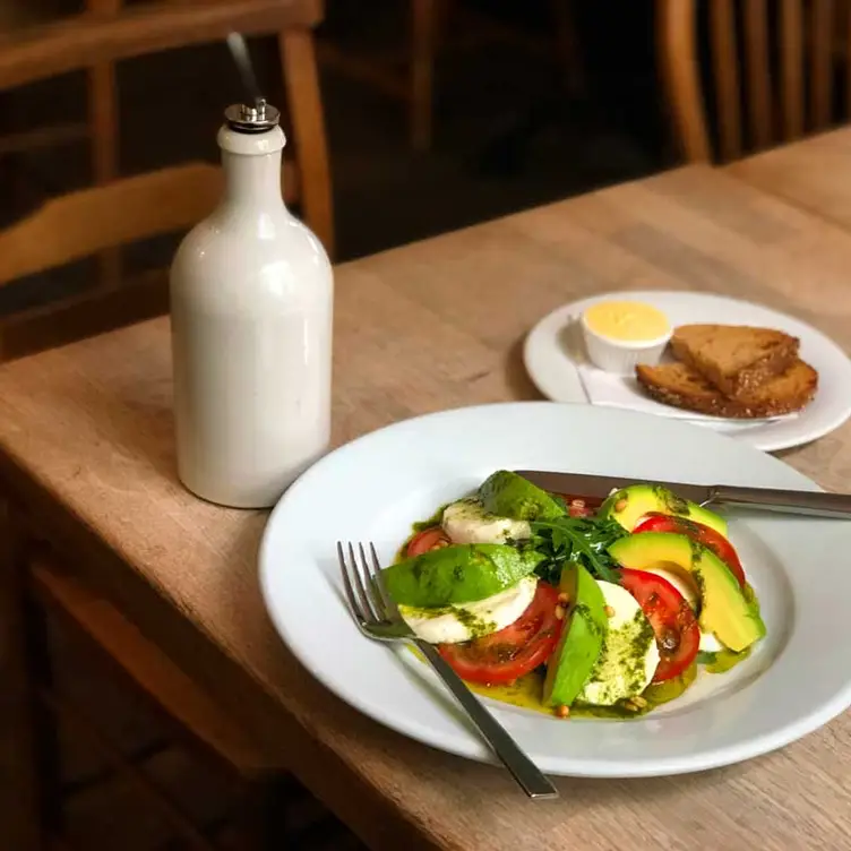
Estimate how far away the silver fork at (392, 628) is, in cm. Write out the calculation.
Edge pixels: (340, 542), (534, 798)
True span ≈ 18.8 cm
Apparent span = √((534 - 340)² + (798 - 542)²) = 321 px
Focal length ≈ 1240 px
Distance from the camera = focal length · true span / apparent span = 1240 · 18.8 / 321 = 72.6 cm
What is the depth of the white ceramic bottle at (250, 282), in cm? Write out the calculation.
Edge pixels: (253, 107), (250, 510)
True span ≈ 26.5 cm
Apparent span = √((253 - 250)² + (510 - 107)²) = 403 px
Distance from the camera = focal length · true span / apparent span = 1240 · 26.5 / 403 = 81.5 cm
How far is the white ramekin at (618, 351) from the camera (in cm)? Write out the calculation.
Edge pixels: (579, 322), (667, 341)
True span ≈ 7.8 cm
Apparent span = √((667 - 579)² + (341 - 322)²) = 90 px
Distance from the camera = focal length · true span / apparent span = 1240 · 7.8 / 90 = 107.5 cm
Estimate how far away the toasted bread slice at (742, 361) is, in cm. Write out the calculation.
Edge pixels: (670, 349), (799, 356)
True span ≈ 10.9 cm
Apparent span = √((799 - 670)² + (356 - 349)²) = 129 px
Distance from the camera = focal length · true span / apparent span = 1240 · 10.9 / 129 = 104.8 cm
